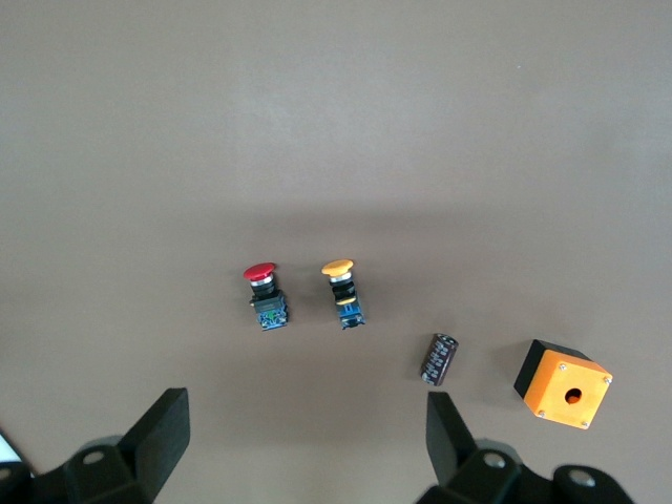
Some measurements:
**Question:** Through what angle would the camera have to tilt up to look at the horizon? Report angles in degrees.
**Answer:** 77

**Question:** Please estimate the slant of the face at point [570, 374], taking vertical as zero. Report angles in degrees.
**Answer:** 88

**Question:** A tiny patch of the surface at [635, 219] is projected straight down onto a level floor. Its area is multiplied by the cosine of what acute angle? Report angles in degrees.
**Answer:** 0

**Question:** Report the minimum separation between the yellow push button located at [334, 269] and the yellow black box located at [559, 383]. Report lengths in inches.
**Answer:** 10

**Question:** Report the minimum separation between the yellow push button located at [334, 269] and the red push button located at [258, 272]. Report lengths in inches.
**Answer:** 2

